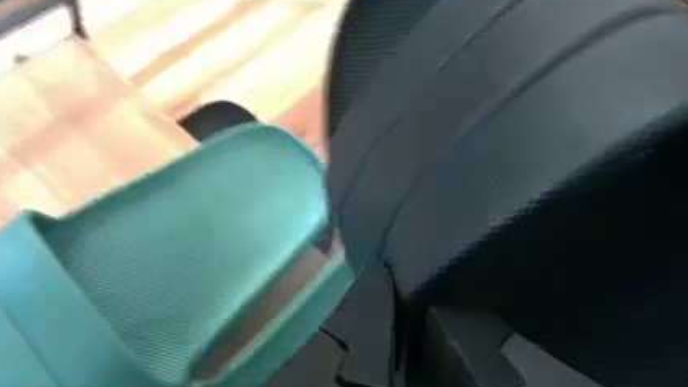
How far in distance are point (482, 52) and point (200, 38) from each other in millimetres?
486

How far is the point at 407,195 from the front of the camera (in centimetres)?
9.9

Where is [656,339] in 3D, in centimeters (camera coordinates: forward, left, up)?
(11.3, -6.9, -3.2)

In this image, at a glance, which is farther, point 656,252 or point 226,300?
point 226,300

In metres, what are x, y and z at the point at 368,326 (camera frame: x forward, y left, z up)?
(0.075, -0.004, -0.019)

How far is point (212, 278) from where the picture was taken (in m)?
0.251

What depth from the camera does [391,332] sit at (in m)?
0.073

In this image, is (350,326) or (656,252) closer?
(350,326)

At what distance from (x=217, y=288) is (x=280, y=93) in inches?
12.53

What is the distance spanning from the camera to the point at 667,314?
114 mm

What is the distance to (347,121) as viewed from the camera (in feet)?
0.394

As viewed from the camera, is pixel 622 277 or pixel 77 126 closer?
pixel 622 277

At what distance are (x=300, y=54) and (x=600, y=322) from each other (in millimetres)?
488

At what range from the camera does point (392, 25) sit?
0.118m

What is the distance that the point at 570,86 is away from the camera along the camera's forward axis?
0.081m

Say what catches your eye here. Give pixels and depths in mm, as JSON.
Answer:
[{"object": "sage green slide", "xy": [147, 293], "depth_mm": 235}, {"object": "black slide", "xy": [529, 82], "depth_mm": 86}]

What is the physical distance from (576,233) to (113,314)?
7.36 inches

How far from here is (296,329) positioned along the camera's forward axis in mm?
253
